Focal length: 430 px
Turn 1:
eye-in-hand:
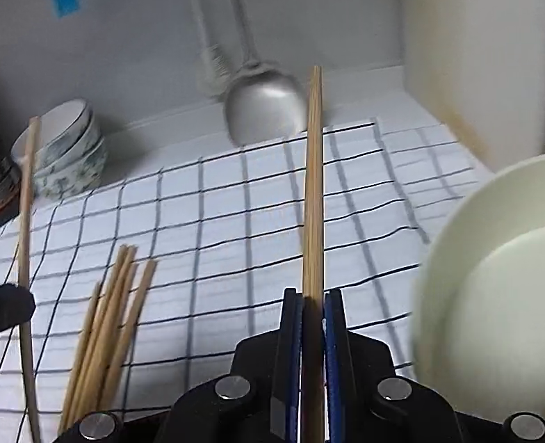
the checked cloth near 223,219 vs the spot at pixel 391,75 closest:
the checked cloth near 223,219
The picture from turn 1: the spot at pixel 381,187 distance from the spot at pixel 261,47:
0.25 metres
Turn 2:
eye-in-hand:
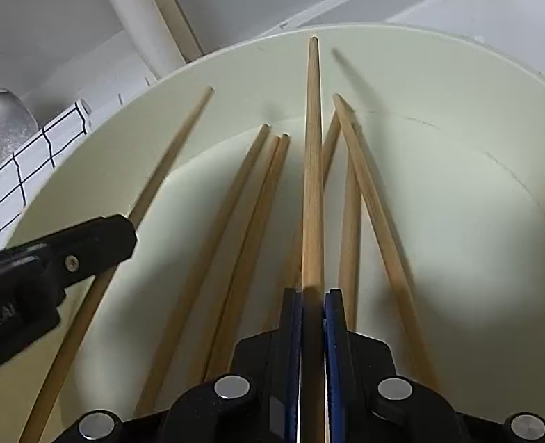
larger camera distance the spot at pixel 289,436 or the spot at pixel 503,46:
the spot at pixel 503,46
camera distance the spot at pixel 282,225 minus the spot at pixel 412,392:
0.14 metres
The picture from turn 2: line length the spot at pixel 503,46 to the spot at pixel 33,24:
0.53 metres
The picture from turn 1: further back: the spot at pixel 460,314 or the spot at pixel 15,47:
the spot at pixel 15,47
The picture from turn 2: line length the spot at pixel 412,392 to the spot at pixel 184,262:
0.17 metres
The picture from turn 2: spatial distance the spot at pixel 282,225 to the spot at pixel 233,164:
0.06 metres
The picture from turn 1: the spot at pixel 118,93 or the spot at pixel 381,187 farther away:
the spot at pixel 118,93
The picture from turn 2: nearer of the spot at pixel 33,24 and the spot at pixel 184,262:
the spot at pixel 184,262
